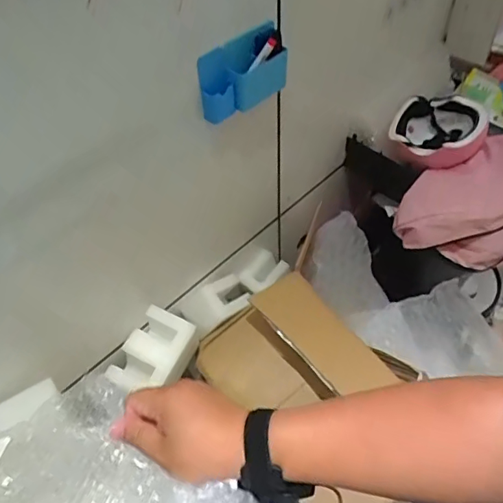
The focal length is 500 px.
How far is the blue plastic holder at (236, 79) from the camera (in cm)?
91.2
